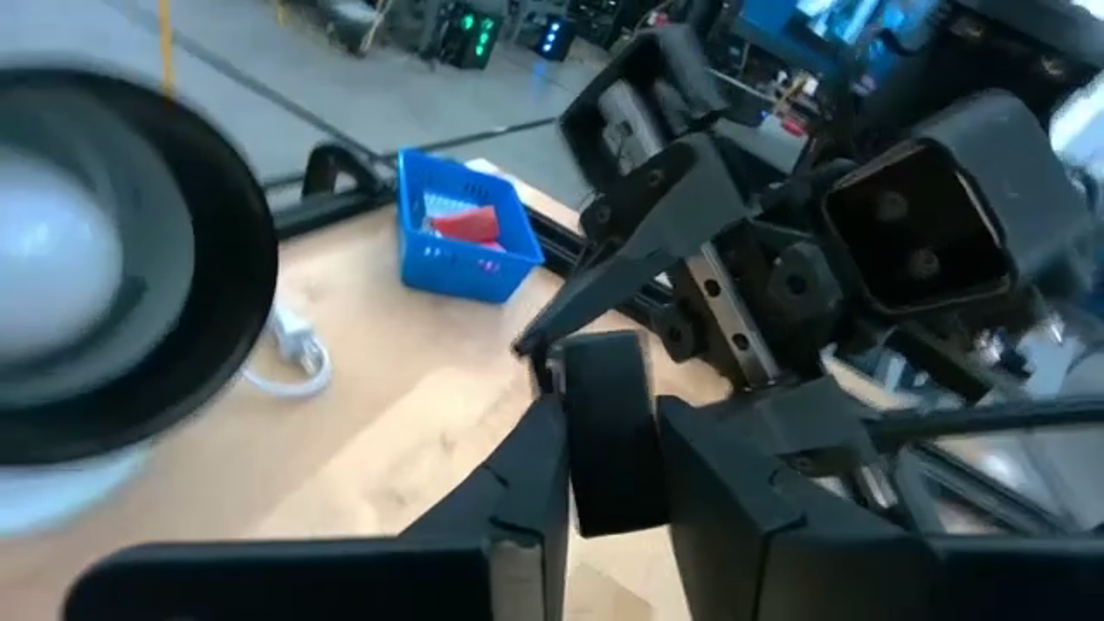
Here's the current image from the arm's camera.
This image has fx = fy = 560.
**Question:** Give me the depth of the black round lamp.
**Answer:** roughly 18.1 cm

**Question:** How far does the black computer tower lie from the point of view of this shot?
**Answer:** roughly 436.2 cm

